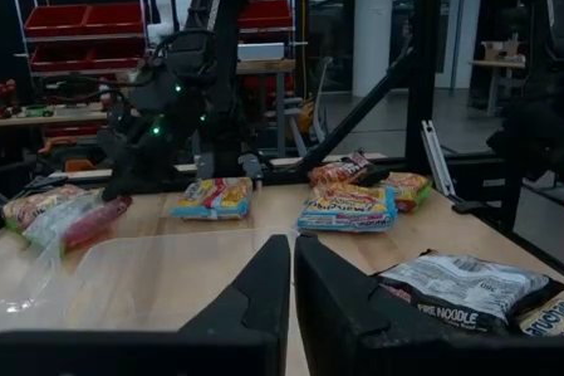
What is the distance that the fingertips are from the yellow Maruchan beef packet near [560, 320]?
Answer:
34.4 centimetres
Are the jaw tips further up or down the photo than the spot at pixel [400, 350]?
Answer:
up
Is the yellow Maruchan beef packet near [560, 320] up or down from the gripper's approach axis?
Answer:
down
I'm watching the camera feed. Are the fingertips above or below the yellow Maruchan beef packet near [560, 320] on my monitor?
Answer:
above
